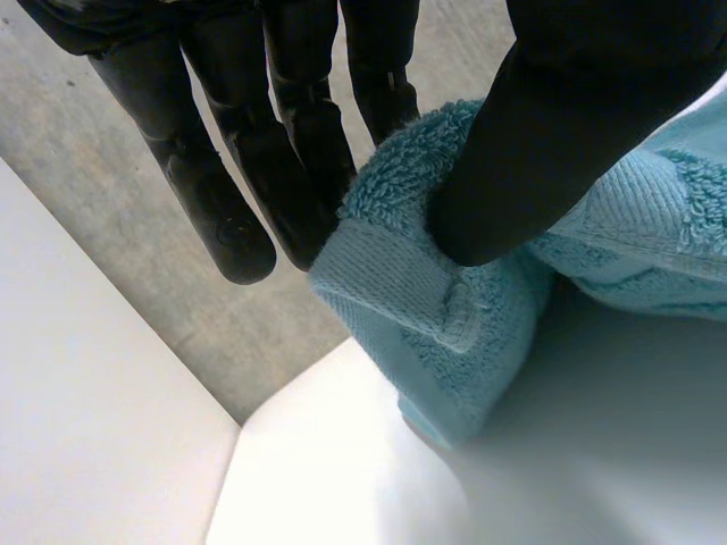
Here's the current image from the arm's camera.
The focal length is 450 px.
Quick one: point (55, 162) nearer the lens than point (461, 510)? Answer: No
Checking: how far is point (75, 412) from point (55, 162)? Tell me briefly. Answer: It's about 0.347 m.
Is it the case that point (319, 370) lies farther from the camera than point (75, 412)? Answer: Yes
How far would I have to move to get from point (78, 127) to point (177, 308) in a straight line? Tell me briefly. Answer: Roughly 0.256 m.
